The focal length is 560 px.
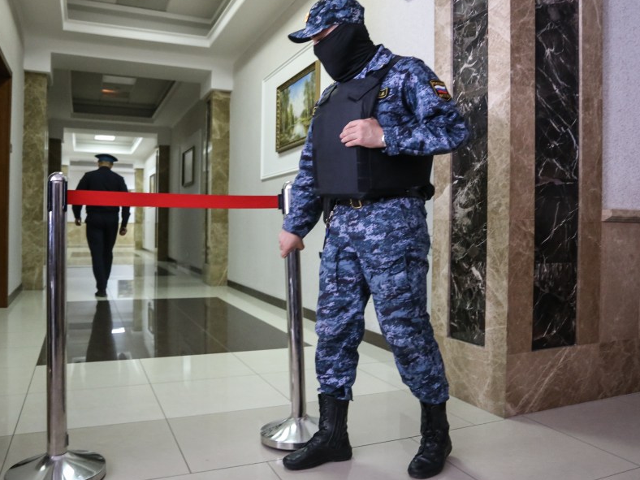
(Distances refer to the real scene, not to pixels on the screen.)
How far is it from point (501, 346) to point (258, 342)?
1976 mm

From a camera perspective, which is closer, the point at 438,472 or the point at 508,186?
the point at 438,472

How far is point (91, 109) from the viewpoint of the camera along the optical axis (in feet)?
37.9

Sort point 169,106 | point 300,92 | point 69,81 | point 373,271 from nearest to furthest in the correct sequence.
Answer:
point 373,271 < point 300,92 < point 69,81 < point 169,106

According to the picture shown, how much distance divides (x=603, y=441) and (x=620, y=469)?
26 centimetres

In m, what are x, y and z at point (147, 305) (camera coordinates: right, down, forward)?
(-1.69, 0.64, 5.53)

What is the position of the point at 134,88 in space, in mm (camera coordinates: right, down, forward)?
(-3261, -2669, 9883)

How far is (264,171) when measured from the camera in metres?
6.04

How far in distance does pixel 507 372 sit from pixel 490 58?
1.35m

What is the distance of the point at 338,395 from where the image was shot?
1942mm

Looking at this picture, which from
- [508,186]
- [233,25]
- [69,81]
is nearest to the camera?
[508,186]

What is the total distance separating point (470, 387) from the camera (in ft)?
8.43

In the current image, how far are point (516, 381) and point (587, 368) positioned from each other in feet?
1.49

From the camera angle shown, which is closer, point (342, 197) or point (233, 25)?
point (342, 197)

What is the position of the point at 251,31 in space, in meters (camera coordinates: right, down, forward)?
(-0.77, -2.34, 6.30)

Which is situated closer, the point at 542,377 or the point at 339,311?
the point at 339,311

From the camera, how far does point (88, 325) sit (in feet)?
14.5

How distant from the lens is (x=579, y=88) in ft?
8.41

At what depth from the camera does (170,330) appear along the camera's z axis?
4273 mm

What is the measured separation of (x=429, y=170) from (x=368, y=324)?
214 centimetres

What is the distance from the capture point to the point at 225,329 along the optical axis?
440 centimetres

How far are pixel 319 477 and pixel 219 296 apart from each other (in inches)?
187

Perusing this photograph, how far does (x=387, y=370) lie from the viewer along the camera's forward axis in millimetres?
3176
